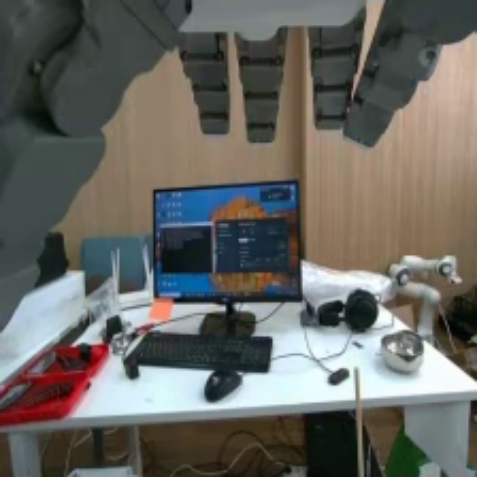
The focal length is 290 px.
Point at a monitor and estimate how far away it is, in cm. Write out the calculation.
Pixel: (226, 245)
Edges: (153, 249), (298, 246)
Apparent size = sqrt((298 - 153)**2 + (249 - 246)**2) = 145 px
Actual size ~ 53.5 cm
Depth = focal length * actual size / apparent size = 290 * 53.5 / 145 = 107.0 cm
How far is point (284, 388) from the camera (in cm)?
75.0
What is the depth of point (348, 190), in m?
2.53
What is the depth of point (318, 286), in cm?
108.7
